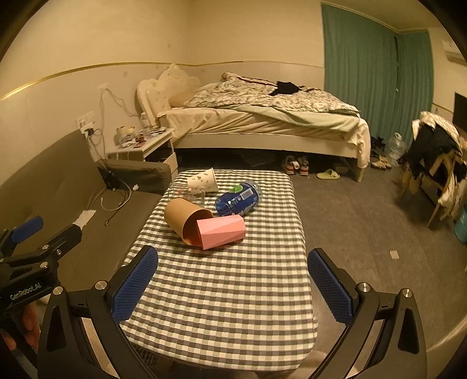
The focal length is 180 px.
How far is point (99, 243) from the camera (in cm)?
61.9
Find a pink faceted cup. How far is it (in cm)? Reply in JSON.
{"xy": [222, 232], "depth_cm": 34.9}
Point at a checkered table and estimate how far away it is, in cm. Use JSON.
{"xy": [233, 291], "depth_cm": 29.1}
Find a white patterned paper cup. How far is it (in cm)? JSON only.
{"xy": [204, 182], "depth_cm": 49.9}
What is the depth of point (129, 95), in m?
1.22
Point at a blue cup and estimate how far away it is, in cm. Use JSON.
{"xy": [238, 201], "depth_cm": 41.2}
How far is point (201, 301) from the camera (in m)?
0.28
